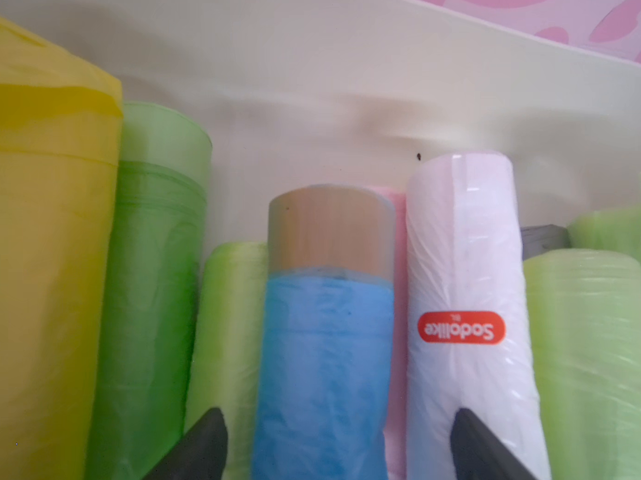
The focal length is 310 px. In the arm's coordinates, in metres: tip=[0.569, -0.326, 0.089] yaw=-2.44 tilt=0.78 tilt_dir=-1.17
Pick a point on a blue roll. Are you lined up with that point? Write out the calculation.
Blue roll: pixel (322, 347)
Going straight down, the gripper lands at: (338, 424)
Offset right in the image: about -0.008 m
Offset up in the image: about 0.021 m
Image right, in the arm's axes = (cos(yaw), sin(yaw)) = (cos(-2.44), sin(-2.44)) = (-0.764, -0.645)
Image up, in the arm's axes = (-sin(yaw), cos(yaw)) = (0.645, -0.764)
Move = offset right * image right + offset up * image up = -0.008 * (-0.764, -0.645) + 0.021 * (0.645, -0.764) = (0.020, -0.011) m
Goal = tip + move = (0.569, -0.326) + (0.020, -0.011) = (0.589, -0.337) m
Distance to move = sqrt(0.020^2 + (-0.011)^2) = 0.023 m
Lined up (within 0.02 m)? 0.023 >= 0.02, so no
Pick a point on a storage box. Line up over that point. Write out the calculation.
Storage box: pixel (337, 69)
Going straight down, the gripper lands at: (338, 424)
Offset right in the image: about 0.007 m
Offset up in the image: about 0.151 m
Image right, in the arm's axes = (cos(yaw), sin(yaw)) = (cos(-2.44), sin(-2.44)) = (-0.764, -0.645)
Image up, in the arm's axes = (-sin(yaw), cos(yaw)) = (0.645, -0.764)
Move = offset right * image right + offset up * image up = 0.007 * (-0.764, -0.645) + 0.151 * (0.645, -0.764) = (0.092, -0.120) m
Goal = tip + move = (0.569, -0.326) + (0.092, -0.120) = (0.661, -0.446) m
Distance to move = sqrt(0.092^2 + (-0.120)^2) = 0.151 m
Lined up already (within 0.02 m)? 0.151 >= 0.02, so no
